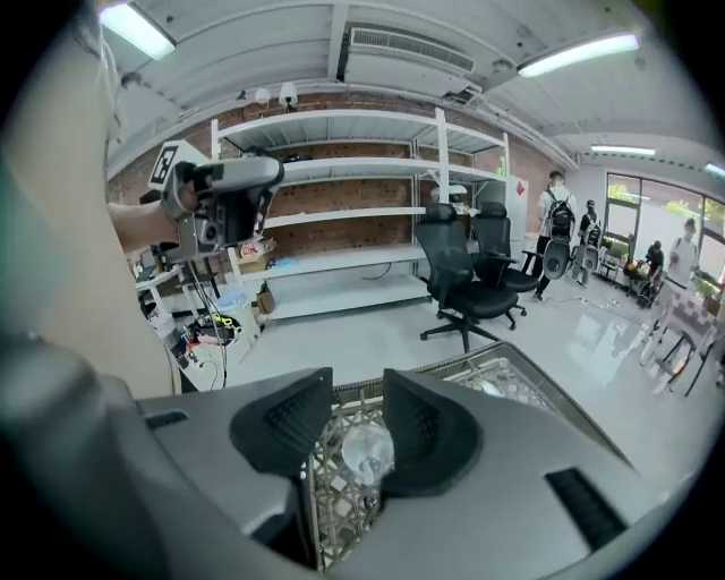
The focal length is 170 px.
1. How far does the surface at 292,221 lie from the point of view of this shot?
1.34 m
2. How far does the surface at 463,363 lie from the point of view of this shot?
0.40 m
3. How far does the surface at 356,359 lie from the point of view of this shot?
1.26 m
